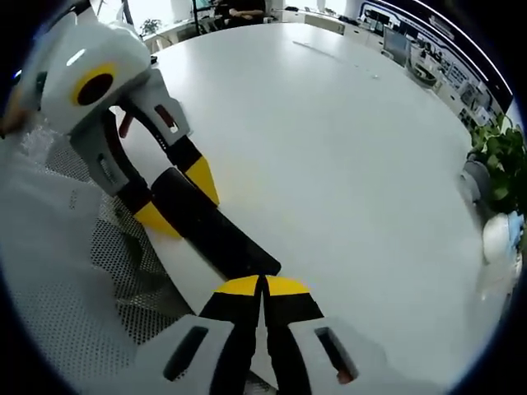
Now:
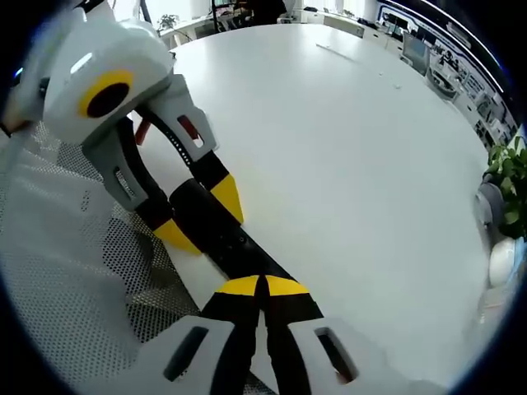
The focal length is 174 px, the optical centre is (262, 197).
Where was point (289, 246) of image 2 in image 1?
[268, 227]
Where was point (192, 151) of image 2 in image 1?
[167, 136]
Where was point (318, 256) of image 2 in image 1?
[299, 236]
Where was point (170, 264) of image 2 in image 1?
[151, 252]
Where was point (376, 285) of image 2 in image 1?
[364, 266]
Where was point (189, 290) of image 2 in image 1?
[171, 277]
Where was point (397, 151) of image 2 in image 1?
[376, 136]
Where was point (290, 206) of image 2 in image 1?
[268, 189]
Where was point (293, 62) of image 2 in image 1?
[273, 59]
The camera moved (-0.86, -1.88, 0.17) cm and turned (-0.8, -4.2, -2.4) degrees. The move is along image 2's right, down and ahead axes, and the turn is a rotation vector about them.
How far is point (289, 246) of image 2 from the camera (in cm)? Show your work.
Same point in image 1: (268, 227)
Lens distortion: small
With the camera's turn undone = (268, 227) rotated by (0.8, 4.2, 2.4) degrees = (280, 225)
Parallax in y = 225 - 246 = -21 px
Pixels from centre = 225 - 197 = 28 px
Depth = (focal length * move down - pixels from centre * move ahead) / parallax = (174 * (-1.88) - 28 * 0.17) / (-21) = (-327.12 - 4.76) / (-21) = -331.88 / (-21) = 15.8 cm
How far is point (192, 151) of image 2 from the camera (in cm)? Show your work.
Same point in image 1: (167, 136)
Lens distortion: too large to triangulate
Depth ~ 11.3 cm
